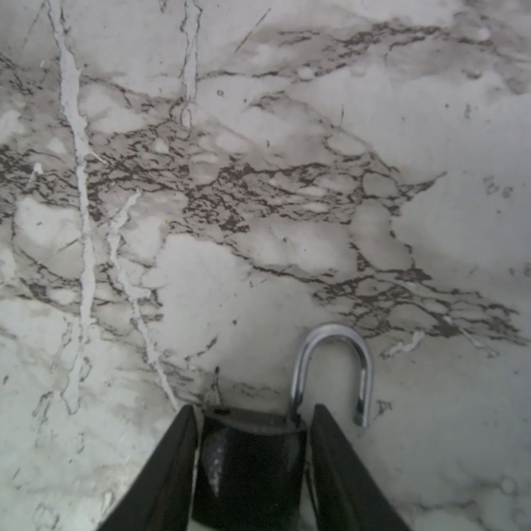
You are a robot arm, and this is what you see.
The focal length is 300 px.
The black padlock seen at column 251, row 459 is how far from the camera, in inches? Approx. 3.4in
